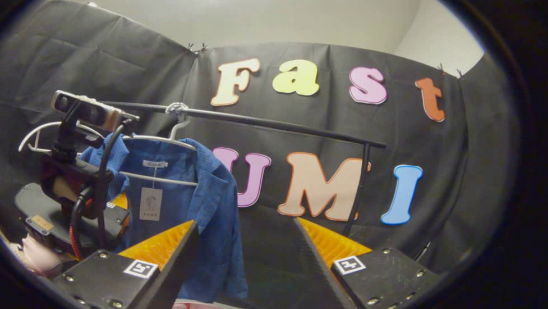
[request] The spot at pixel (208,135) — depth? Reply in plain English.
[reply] The spot at pixel (208,135) sits 86.6 centimeters from the camera.
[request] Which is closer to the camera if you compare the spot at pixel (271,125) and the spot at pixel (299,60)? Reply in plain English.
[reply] Of the spot at pixel (271,125) and the spot at pixel (299,60), the shallower in depth is the spot at pixel (271,125).
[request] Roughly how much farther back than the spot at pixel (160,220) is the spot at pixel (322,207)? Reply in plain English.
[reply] Compared with the spot at pixel (160,220), the spot at pixel (322,207) is farther from the lens by 38.9 centimeters.
